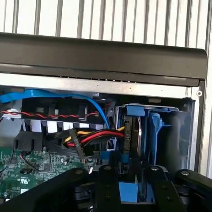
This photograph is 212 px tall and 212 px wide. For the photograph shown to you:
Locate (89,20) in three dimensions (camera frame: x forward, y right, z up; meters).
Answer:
(0.329, -0.031, 0.160)

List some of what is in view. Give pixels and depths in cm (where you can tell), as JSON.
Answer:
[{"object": "blue data cable", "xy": [61, 95]}, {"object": "disk", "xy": [132, 132], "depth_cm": 17.1}]

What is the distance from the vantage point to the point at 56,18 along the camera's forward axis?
0.330m

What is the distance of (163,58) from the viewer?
0.150 metres

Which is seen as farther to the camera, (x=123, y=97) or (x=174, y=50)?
(x=123, y=97)

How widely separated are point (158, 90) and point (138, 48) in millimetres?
41

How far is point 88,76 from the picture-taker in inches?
6.01

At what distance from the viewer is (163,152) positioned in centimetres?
21.5

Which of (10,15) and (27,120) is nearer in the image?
(27,120)

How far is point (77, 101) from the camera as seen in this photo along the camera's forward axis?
22.0 centimetres

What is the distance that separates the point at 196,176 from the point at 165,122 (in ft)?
0.348

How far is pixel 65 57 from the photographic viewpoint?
0.497 ft

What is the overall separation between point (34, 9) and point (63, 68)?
251 mm

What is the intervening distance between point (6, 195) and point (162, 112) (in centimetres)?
30.2

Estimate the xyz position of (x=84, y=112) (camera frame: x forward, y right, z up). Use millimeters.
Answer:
(215, -27, -8)

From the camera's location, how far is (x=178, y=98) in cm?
15.5

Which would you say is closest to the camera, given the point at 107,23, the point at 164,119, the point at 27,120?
the point at 164,119

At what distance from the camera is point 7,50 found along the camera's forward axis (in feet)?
0.501
